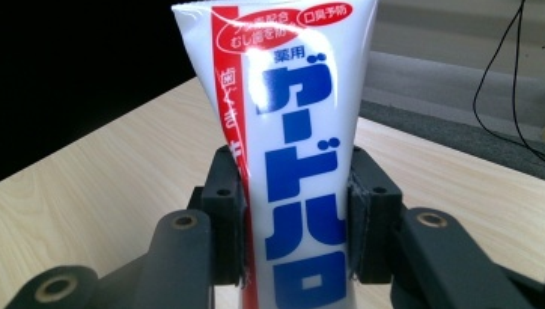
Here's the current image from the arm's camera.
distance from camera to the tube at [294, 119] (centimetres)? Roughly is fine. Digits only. 8
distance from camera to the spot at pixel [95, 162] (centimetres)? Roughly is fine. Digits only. 42
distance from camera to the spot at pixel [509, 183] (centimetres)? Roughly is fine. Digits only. 31
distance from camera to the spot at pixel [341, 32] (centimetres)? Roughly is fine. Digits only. 8
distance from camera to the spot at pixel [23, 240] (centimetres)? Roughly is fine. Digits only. 33
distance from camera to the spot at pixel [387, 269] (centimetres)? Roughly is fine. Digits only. 8
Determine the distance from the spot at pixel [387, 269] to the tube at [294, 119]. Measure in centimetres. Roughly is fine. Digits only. 4
